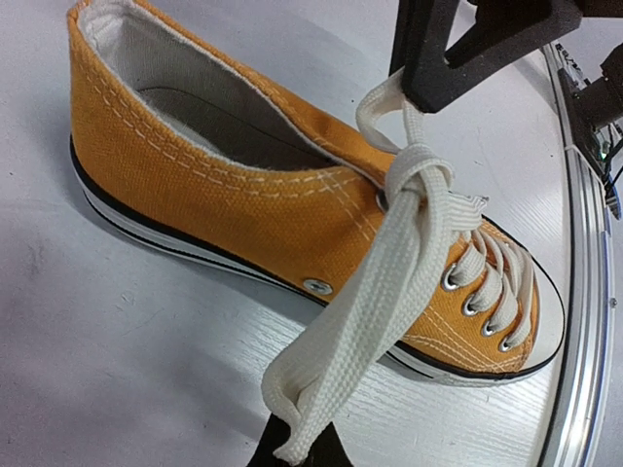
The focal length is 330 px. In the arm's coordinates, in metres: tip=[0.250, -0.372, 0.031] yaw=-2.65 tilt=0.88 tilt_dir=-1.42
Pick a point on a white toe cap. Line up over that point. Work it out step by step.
White toe cap: at (552, 303)
Spot straight below the gripper: (304, 395)
Gap right in the image ≈ 0.130 m
Gap up in the image ≈ 0.027 m
Image right, in the arm's axes = (cos(yaw), sin(yaw)) = (cos(-2.65), sin(-2.65)) = (-0.882, -0.472)
Image up, in the arm's axes = (-sin(yaw), cos(yaw)) = (0.472, -0.882)
Move = gap right × image right + gap up × image up = 0.130 × (-0.882, -0.472) + 0.027 × (0.472, -0.882) = (-0.102, -0.085) m
New position = tip + move = (0.250, -0.372) + (-0.102, -0.085) = (0.148, -0.457) m
Distance to move = √((-0.102)² + (-0.085)²) = 0.133 m
Lined up already (within 0.02 m)? 0.133 ≥ 0.02, so no
